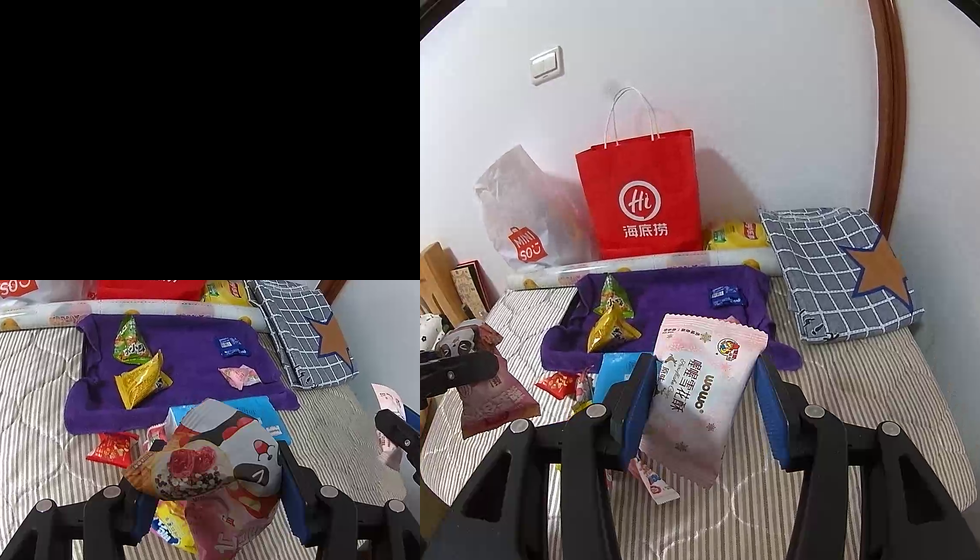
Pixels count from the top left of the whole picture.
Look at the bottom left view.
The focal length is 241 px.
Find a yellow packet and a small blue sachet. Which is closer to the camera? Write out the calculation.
Yellow packet: at (141, 383), depth ≈ 31.4 cm
Small blue sachet: at (233, 346), depth ≈ 46.8 cm
Compare the depths: 31.4 < 46.8
Closer to the camera: yellow packet
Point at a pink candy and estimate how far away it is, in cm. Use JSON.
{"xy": [239, 378], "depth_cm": 40.7}
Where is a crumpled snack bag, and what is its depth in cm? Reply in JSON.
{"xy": [220, 464], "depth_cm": 8.4}
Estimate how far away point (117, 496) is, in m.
0.07
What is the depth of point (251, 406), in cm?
33.3
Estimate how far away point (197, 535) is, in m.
0.10
